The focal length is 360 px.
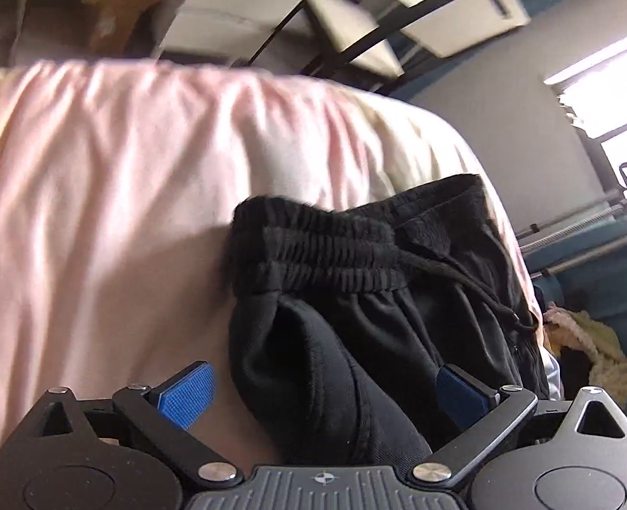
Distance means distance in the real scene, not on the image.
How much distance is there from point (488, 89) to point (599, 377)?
4.406ft

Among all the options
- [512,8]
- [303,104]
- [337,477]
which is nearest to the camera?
[337,477]

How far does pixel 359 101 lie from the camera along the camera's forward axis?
1.357 ft

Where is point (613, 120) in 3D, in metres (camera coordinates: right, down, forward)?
(1.340, -0.640, 1.144)

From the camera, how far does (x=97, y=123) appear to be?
0.582 feet

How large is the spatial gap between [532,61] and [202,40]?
1.40 metres

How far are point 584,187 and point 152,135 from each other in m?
1.65

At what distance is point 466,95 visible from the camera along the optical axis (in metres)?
1.55

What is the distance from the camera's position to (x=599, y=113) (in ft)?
3.90

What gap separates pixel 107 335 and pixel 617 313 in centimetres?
171.6

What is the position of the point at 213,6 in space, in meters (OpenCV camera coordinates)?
(-0.279, -0.694, 0.813)

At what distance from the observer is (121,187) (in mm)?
179

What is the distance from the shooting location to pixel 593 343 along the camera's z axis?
1.03 meters

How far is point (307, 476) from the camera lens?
5.8 centimetres

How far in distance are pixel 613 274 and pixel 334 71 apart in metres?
1.34

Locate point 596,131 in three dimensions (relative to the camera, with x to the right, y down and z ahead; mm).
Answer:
(1278, -590, 1223)

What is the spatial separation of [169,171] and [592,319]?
61.11 inches

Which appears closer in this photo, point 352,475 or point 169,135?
point 352,475

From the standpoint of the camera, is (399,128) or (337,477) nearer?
(337,477)

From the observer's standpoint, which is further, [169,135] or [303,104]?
[303,104]

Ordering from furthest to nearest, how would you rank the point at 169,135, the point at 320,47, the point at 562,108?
the point at 562,108
the point at 320,47
the point at 169,135

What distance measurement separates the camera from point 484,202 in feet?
1.28

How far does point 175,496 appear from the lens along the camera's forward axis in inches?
1.96
